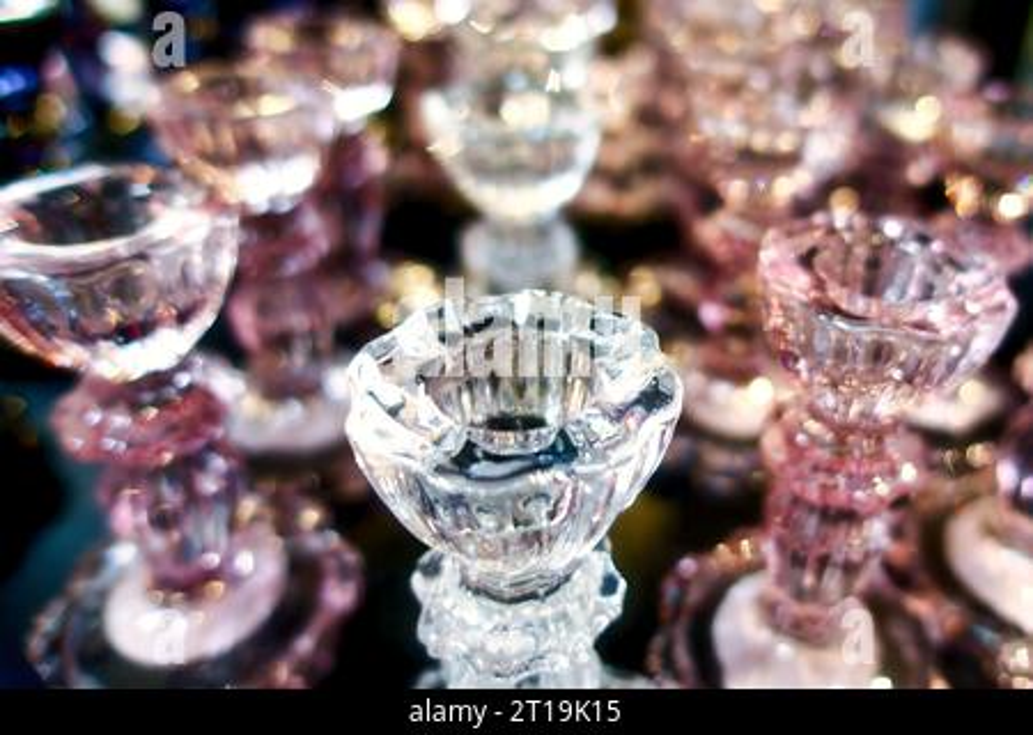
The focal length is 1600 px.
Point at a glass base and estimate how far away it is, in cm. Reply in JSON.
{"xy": [203, 628], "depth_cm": 30.1}
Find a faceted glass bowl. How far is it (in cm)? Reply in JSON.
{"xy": [513, 430], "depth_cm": 26.2}
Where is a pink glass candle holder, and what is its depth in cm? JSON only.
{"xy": [836, 460], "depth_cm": 27.4}
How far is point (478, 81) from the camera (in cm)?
38.4
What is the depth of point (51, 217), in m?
0.288
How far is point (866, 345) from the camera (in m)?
0.256
